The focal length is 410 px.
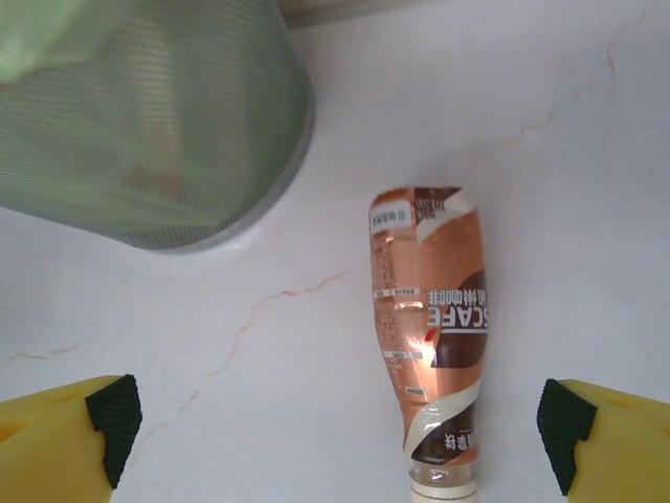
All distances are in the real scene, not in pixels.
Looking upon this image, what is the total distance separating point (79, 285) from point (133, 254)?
59 millimetres

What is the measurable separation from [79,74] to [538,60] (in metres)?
0.27

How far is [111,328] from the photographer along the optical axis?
32.1cm

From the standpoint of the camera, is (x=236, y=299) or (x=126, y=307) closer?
(x=236, y=299)

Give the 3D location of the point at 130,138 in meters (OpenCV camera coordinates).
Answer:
(-0.091, -0.050, 0.183)

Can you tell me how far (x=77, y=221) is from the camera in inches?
8.52

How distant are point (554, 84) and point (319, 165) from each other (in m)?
0.16

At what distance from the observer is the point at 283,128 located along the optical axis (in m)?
0.28

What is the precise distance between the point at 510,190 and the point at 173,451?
0.28 metres

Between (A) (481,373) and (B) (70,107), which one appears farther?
(A) (481,373)

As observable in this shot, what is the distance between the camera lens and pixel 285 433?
10.03 inches

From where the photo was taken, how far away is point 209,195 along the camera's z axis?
0.25 metres

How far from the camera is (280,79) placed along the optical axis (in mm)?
260

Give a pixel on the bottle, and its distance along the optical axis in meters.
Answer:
(431,335), 0.193 meters

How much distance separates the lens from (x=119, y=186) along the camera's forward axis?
201 millimetres

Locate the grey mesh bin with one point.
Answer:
(157, 136)

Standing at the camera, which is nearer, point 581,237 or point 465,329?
point 465,329

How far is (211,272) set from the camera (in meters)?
0.31

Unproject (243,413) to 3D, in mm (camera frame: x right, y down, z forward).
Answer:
(-58, 105, 267)
